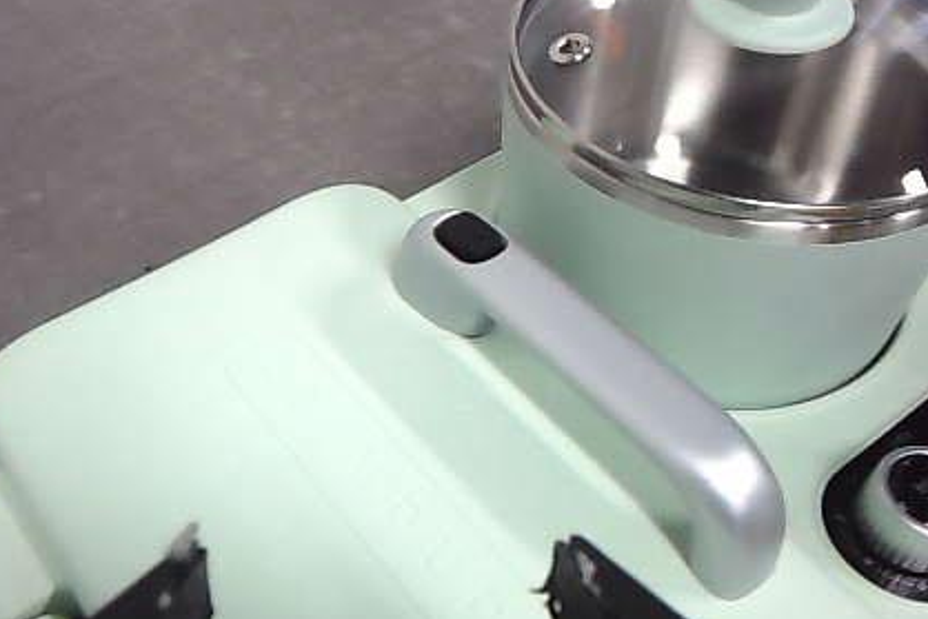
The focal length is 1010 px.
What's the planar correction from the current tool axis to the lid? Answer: 127 millimetres to the right, 39 millimetres up
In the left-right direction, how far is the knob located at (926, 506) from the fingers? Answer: 158 millimetres to the right
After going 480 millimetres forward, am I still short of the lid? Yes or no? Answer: no
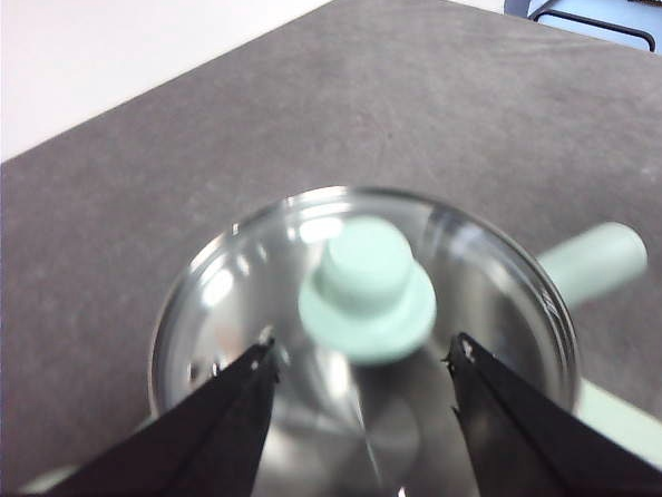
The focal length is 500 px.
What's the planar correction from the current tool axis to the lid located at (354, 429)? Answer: 5 millimetres to the left, 83 millimetres down
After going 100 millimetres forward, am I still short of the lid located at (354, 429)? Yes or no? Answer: no
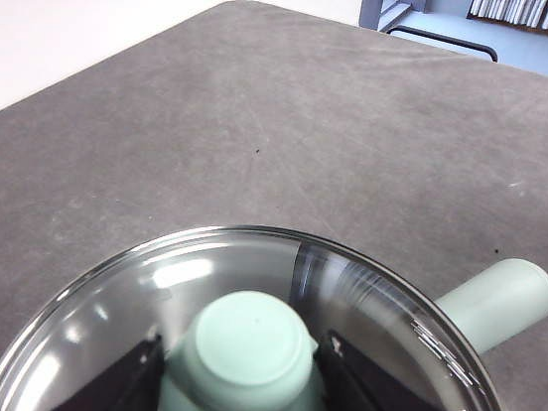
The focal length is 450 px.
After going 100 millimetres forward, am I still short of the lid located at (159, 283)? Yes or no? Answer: no
